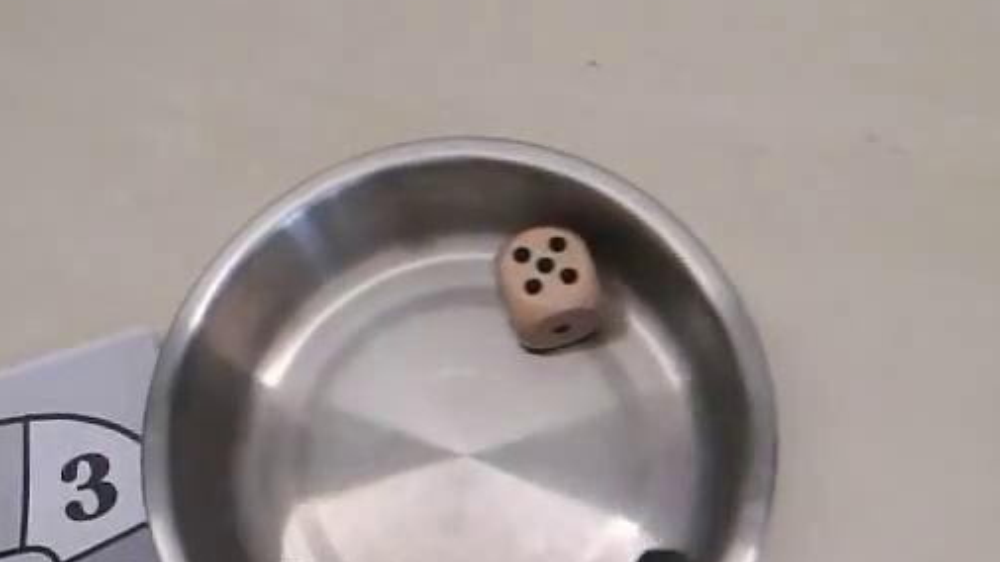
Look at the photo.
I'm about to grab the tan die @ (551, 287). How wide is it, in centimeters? Approximately 3.0 cm
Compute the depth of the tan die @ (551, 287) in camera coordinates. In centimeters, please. Approximately 29.4 cm
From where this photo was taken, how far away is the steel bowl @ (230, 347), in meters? Approximately 0.310 m
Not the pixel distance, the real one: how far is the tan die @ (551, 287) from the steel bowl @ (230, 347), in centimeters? Approximately 10.3 cm
